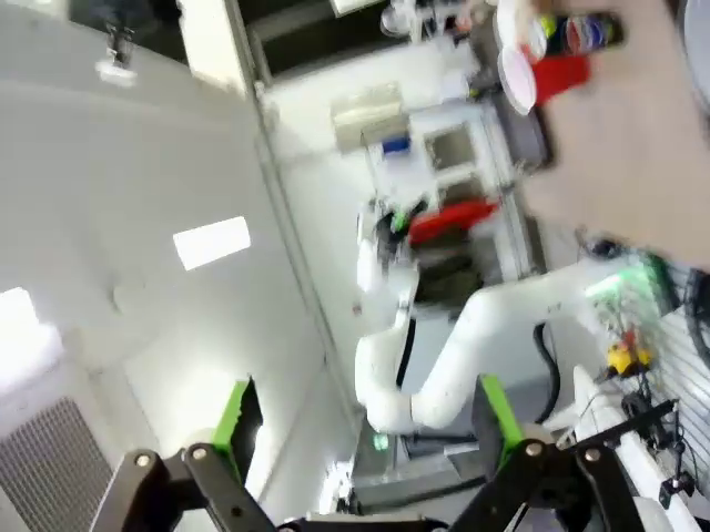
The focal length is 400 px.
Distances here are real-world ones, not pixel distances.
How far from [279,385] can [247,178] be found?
6.039 ft

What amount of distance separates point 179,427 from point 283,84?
3.421 metres

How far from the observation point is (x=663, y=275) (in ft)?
1.978

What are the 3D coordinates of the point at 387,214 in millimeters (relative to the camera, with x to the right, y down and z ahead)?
(71, -161, 1061)

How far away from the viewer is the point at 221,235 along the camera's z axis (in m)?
2.839

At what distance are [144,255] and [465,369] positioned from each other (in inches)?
70.34

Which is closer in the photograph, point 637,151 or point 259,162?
point 637,151

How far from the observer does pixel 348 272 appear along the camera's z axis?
4.569 meters

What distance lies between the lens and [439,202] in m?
4.214

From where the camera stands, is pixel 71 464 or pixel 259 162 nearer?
pixel 71 464

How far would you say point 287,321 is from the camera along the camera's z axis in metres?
3.645

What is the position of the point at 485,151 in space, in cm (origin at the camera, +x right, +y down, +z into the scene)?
(130.6, -129.9, 395.7)

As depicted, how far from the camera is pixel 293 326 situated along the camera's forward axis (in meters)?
3.739

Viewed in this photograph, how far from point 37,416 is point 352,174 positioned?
3671 mm

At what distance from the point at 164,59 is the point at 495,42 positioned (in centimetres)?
262.3

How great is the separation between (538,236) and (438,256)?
1145 mm

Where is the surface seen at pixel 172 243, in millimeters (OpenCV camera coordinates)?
(-1128, -189, 2222)

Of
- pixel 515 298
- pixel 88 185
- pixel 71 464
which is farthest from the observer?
pixel 88 185

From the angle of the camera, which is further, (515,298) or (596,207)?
(515,298)

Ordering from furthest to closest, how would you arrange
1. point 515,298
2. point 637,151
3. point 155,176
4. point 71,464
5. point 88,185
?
point 155,176 → point 88,185 → point 71,464 → point 515,298 → point 637,151

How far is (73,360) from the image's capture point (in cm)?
130.8

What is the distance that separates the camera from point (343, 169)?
13.660ft

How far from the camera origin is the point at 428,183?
415.1 centimetres
